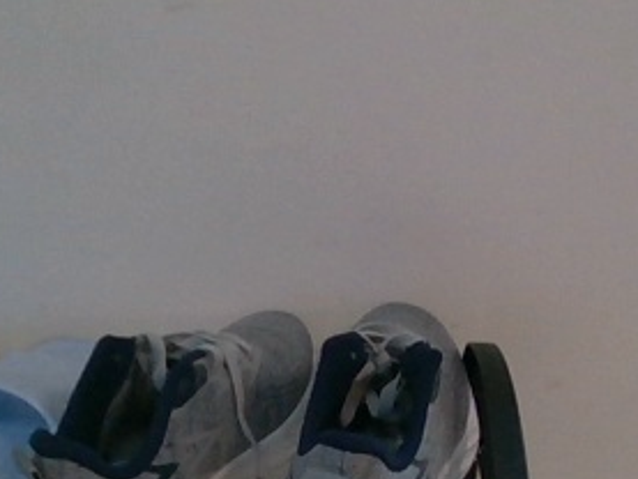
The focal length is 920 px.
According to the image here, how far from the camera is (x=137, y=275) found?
2.043ft

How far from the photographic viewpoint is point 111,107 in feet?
1.876

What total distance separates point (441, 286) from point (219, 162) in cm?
16.9

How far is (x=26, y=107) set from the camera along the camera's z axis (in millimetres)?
573

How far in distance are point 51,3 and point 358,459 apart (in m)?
0.330

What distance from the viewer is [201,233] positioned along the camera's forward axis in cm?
60.8

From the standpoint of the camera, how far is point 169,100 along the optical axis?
1.869 feet

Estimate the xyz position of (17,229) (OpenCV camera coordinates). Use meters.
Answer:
(-0.198, -0.006, 0.608)

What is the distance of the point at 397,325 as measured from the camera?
573mm

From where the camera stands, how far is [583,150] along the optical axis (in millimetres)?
581

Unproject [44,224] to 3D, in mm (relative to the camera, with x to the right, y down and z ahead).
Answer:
(-179, -9, 607)

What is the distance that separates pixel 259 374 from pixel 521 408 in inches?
9.39

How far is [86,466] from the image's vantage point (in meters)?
0.379

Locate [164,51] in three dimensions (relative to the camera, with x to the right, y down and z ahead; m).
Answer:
(-0.090, -0.108, 0.556)

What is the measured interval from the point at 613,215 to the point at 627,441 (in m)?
0.194

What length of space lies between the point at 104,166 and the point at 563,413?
371mm

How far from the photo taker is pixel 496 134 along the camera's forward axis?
0.577 m

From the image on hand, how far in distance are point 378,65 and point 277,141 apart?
77 mm
